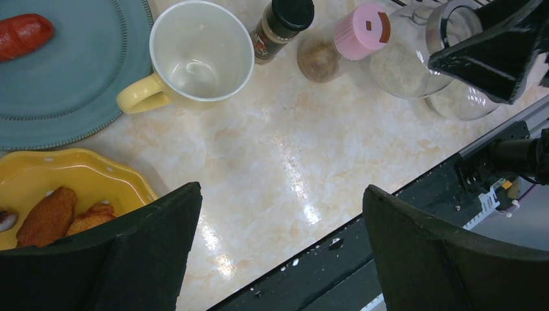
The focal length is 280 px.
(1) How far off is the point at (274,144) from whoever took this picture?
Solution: around 13.8 inches
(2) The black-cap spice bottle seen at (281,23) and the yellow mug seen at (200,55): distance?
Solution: around 4.1 inches
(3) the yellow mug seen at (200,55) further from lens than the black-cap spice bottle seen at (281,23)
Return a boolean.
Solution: true
